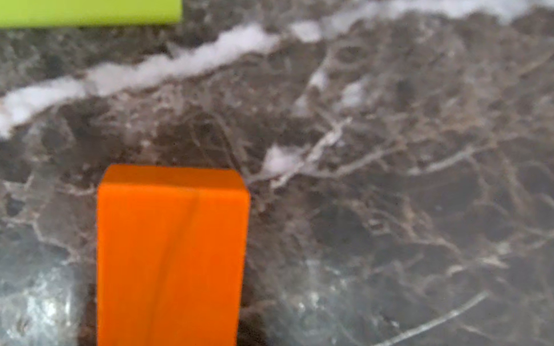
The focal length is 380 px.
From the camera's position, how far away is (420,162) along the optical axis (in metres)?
0.095

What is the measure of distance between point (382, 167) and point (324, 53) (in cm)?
2.7

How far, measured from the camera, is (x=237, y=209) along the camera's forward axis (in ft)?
0.235

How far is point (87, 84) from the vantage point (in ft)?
0.230

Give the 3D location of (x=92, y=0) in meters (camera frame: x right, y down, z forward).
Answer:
(-0.029, -0.025, 0.054)

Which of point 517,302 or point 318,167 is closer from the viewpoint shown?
point 318,167

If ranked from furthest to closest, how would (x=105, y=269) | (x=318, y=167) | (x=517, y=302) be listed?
(x=517, y=302) > (x=318, y=167) > (x=105, y=269)

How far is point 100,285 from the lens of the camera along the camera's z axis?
68 millimetres

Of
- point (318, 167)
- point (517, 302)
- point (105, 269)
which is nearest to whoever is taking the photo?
point (105, 269)

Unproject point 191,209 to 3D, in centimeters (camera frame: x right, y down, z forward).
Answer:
(-1.6, 0.6, 6.9)

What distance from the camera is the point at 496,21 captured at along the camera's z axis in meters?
0.090

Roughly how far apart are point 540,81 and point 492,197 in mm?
24

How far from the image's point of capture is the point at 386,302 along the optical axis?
105mm

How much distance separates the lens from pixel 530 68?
0.095 metres

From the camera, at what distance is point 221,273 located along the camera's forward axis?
7.4 cm

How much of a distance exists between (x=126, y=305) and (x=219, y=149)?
35mm

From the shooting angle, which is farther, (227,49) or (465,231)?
(465,231)

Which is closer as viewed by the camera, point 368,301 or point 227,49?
point 227,49

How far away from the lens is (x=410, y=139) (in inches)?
3.66

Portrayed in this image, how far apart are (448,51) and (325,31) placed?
26 mm

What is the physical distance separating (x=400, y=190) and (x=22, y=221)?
85 millimetres

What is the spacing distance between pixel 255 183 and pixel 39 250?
0.167 ft

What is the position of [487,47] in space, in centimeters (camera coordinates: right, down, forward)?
(4.0, -2.4, 9.1)
